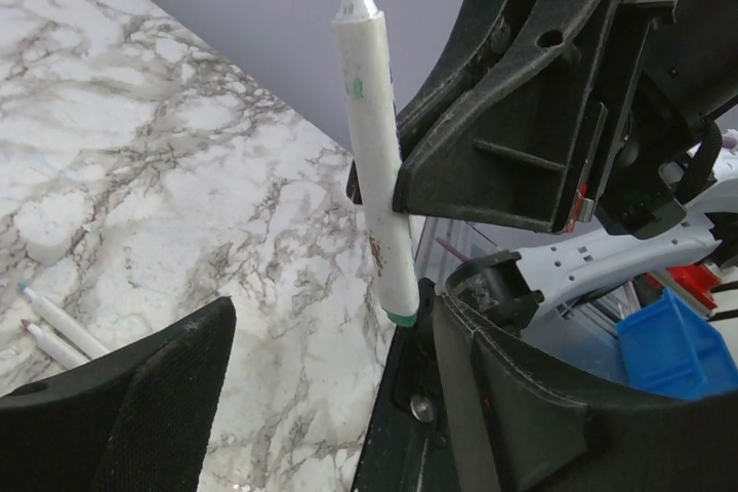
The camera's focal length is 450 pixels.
Q1. You're trying to reach the white-barrelled pen @ (52, 345). Move left or right?
A1. The white-barrelled pen @ (52, 345) lies to the gripper's left.

Q2. Robot, is the white pen @ (358, 25) under 5.7 centimetres from your finger tips? (Y/N)
A2. N

Q3. Suppose you drive the end effector forward by 10 centimetres. Would you still come up short of the white-barrelled pen @ (52, 345)? (Y/N)
A3. N

